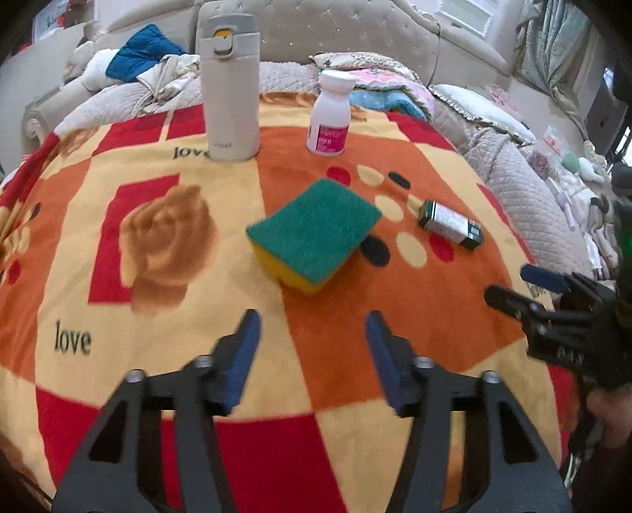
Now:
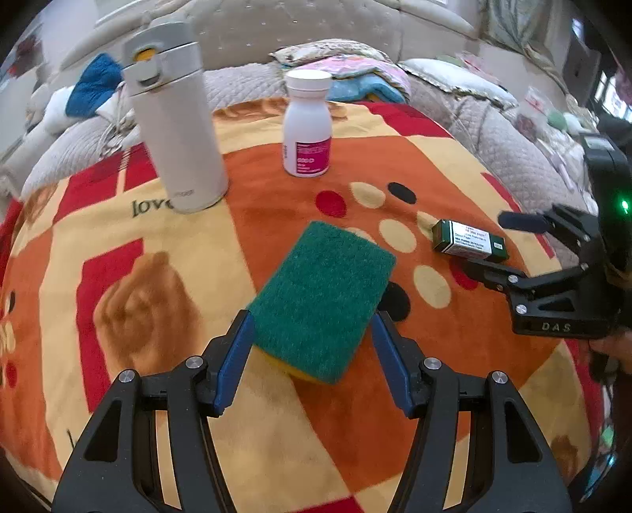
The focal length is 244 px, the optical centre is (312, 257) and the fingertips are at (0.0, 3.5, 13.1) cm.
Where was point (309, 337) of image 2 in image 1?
[303, 245]
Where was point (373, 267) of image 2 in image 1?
[363, 214]
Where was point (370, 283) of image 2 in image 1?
[358, 223]
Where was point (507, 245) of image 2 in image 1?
[484, 233]
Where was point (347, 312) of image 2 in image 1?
[336, 238]
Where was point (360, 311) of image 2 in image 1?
[347, 240]
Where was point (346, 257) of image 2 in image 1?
[342, 202]
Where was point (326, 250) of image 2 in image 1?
[328, 195]
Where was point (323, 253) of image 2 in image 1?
[325, 196]
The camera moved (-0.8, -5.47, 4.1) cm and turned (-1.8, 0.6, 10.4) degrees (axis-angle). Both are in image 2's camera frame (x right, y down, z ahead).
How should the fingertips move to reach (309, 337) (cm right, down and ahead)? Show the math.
In image 1: (303, 245)
Lens distortion: small
Without the rotation = (303, 245) rotated by (1.8, -0.6, -10.4) degrees = (298, 239)
Parallax in y = 239 − 337 = -98 px
Pixels from centre = 239 − 257 = -18 px
Depth = (focal length × move down − pixels from centre × move ahead) ÷ parallax = (244 × (-5.47) − (-18) × 4.1) ÷ (-98) = (-1334.68 − (-73.8)) ÷ (-98) = -1260.88 ÷ (-98) = 12.9 cm
Right of the camera ≈ -0.2 cm
Down from the camera ≈ 4.4 cm
From the fingertips = (right, down, depth) − fingertips = (-0.2, 4.4, 12.9) − (0.0, 3.5, 13.1) = (-0.2, 0.9, -0.2) cm
Is that point where the fingertips would close? yes
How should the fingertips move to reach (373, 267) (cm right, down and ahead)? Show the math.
In image 1: (363, 214)
Lens distortion: small
Without the rotation = (363, 214) rotated by (1.8, -0.6, -10.4) degrees = (351, 198)
Parallax in y = 198 − 267 = -69 px
Pixels from centre = 198 − 257 = -59 px
Depth = (focal length × move down − pixels from centre × move ahead) ÷ parallax = (244 × (-5.47) − (-59) × 4.1) ÷ (-69) = (-1334.68 − (-241.9)) ÷ (-69) = -1092.78 ÷ (-69) = 15.8 cm
Right of the camera = (x − centre x) × depth ÷ focal length = (373 − 312) × 15.8 ÷ 244 = 4.0 cm
Down from the camera = (y − centre y) × depth ÷ focal length = (267 − 257) × 15.8 ÷ 244 = 0.6 cm
From the fingertips = (right, down, depth) − fingertips = (4.0, 0.6, 15.8) − (0.0, 3.5, 13.1) = (4.0, -2.9, 2.7) cm
Is that point where the fingertips would close? no
